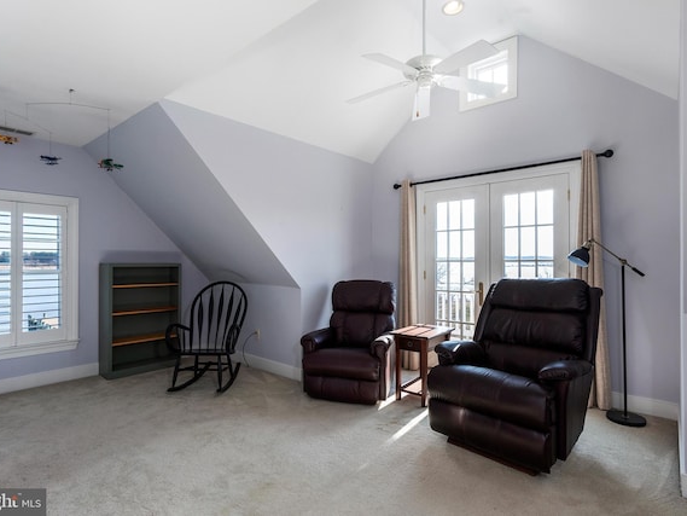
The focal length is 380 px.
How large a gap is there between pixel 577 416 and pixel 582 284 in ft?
2.99

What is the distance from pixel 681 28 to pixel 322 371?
10.5ft

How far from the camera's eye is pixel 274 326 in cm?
452

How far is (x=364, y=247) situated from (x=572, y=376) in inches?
120

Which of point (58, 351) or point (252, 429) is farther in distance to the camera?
point (58, 351)

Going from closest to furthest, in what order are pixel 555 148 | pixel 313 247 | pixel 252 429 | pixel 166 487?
pixel 166 487 → pixel 252 429 → pixel 555 148 → pixel 313 247

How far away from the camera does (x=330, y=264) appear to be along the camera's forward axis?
453cm

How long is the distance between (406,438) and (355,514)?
924 mm

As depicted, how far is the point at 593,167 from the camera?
10.8 feet

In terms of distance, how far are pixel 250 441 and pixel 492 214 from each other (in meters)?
3.10

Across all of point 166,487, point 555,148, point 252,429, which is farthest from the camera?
point 555,148

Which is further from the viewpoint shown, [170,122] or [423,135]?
[423,135]

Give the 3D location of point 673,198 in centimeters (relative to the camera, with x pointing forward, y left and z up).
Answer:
(303, -264, 47)

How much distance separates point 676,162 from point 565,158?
795 millimetres

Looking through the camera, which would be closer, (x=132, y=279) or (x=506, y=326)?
(x=506, y=326)

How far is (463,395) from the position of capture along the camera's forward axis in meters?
2.50

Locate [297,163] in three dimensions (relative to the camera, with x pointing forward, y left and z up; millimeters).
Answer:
(4086, 485, 1003)

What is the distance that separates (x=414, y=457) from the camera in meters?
2.53

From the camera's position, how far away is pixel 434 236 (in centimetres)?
446

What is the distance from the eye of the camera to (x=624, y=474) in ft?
7.55

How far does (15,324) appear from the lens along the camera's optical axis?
153 inches

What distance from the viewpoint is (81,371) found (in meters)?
4.33

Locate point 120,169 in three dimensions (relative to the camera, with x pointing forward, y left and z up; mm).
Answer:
(4350, 2511, 993)
